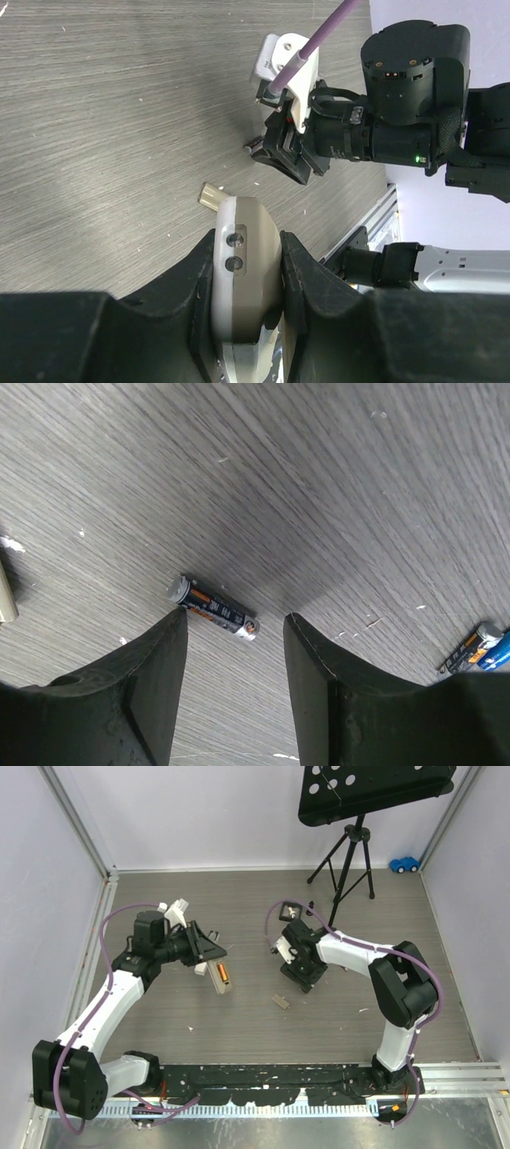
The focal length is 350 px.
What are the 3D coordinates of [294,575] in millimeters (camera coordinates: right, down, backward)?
(16, 0, -141)

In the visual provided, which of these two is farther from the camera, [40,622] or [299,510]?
[40,622]

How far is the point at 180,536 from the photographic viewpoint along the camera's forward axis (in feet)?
0.40

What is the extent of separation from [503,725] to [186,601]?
0.370 feet

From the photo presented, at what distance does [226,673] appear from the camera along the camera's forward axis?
182 mm

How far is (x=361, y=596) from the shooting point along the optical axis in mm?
152

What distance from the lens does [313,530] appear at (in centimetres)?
12.7

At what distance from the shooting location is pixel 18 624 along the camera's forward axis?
0.14 m

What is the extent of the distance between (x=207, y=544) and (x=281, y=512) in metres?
0.03

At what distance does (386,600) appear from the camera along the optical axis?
0.512ft

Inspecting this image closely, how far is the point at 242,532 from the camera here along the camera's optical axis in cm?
12.5

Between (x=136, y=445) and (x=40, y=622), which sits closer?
(x=136, y=445)

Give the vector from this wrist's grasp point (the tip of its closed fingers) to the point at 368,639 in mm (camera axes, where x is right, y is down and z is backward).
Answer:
(65, 15, -24)

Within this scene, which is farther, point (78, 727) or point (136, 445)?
point (136, 445)

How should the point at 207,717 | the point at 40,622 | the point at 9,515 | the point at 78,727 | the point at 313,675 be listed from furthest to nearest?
1. the point at 207,717
2. the point at 40,622
3. the point at 9,515
4. the point at 313,675
5. the point at 78,727

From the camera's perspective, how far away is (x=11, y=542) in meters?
0.12

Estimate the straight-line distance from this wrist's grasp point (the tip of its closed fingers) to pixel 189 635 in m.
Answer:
0.03

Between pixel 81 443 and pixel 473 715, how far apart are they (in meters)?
0.11

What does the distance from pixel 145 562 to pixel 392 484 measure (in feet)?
0.30

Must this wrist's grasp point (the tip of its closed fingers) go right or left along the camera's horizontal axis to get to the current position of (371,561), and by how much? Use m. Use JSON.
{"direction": "right", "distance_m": 0.056}

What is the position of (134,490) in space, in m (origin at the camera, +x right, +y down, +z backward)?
(-0.039, -0.027, -0.110)

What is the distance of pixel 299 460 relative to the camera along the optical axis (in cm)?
10.9

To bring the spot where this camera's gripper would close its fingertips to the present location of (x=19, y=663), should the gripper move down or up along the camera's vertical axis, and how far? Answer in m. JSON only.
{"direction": "down", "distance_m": 0.026}

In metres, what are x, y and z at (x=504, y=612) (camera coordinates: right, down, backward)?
(0.121, 0.019, -0.169)

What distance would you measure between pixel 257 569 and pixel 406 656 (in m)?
0.10

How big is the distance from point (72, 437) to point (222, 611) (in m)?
0.08

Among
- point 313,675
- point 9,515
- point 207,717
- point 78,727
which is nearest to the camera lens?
point 78,727
